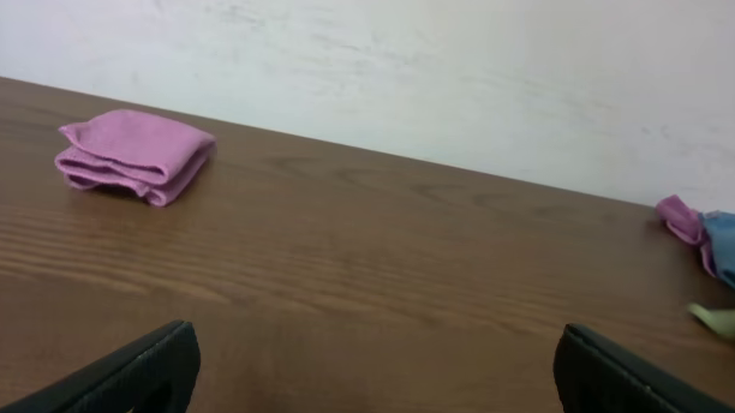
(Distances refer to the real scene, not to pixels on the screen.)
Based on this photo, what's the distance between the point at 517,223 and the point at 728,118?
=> Approx. 458 millimetres
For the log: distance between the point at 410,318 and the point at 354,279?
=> Approx. 63 millimetres
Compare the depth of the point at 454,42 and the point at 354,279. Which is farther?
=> The point at 454,42
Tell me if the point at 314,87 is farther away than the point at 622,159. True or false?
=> False
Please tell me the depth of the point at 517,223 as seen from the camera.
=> Approx. 541 millimetres
